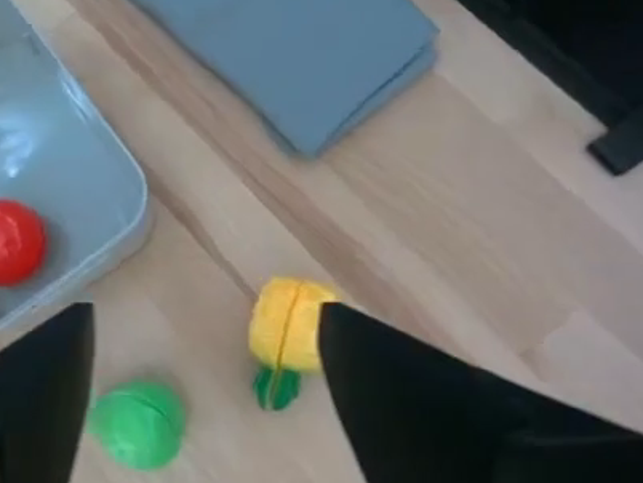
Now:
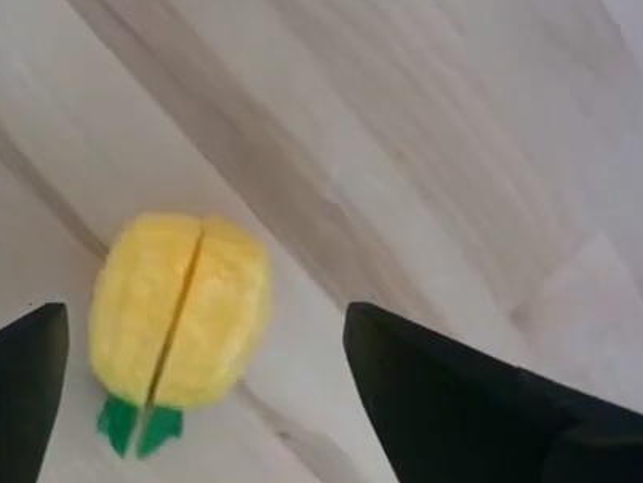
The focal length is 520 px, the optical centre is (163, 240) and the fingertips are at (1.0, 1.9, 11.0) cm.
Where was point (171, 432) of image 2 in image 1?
[292, 388]
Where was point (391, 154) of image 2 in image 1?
[420, 256]
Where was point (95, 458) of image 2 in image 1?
[246, 409]
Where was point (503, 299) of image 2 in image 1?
[511, 344]
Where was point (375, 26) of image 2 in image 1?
[404, 191]
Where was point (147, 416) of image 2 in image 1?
[278, 375]
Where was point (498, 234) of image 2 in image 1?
[499, 302]
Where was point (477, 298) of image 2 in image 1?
[490, 341]
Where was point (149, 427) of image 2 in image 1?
[279, 383]
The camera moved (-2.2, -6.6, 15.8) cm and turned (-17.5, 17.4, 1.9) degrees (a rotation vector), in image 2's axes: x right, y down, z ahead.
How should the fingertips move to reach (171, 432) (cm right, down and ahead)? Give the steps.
Same point in image 1: (292, 388)
Lens distortion: small
With the camera's turn undone = (292, 388) rotated by (17.5, -17.4, -1.9) degrees = (131, 221)
Shift in y = 221 - 432 = -211 px
Pixels from centre = 221 - 240 = -19 px
Depth = (focal length × move down - pixels from centre × move ahead) / shift = (520 × (-6.6) - (-19) × 15.8) / (-211) = (-3432 - (-300.2)) / (-211) = -3131.8 / (-211) = 14.8 cm
Right of the camera = (x - centre x) × depth / focal length = (171 - 163) × 14.8 / 520 = 0.2 cm
Down from the camera = (y - centre y) × depth / focal length = (432 - 240) × 14.8 / 520 = 5.5 cm
Offset = (right, down, depth) - fingertips = (0.2, 5.5, 14.8) - (1.0, 1.9, 11.0) = (-0.8, 3.6, 3.8) cm
Between the fingers? no
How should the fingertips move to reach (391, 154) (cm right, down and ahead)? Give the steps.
Same point in image 1: (420, 256)
Lens distortion: small
With the camera's turn undone = (420, 256) rotated by (17.5, -17.4, -1.9) degrees = (247, 93)
Shift in x = 247 - 391 = -144 px
Pixels from centre = 247 - 163 = 84 px
Depth = (focal length × move right - pixels from centre × move ahead) / shift = (520 × (-2.2) - 84 × 15.8) / (-144) = (-1144 - 1327.2) / (-144) = -2471.2 / (-144) = 17.2 cm
Right of the camera = (x - centre x) × depth / focal length = (391 - 163) × 17.2 / 520 = 7.5 cm
Down from the camera = (y - centre y) × depth / focal length = (154 - 240) × 17.2 / 520 = -2.8 cm
Offset = (right, down, depth) - fingertips = (7.5, -2.8, 17.2) - (1.0, 1.9, 11.0) = (6.5, -4.7, 6.2) cm
Between the fingers? no
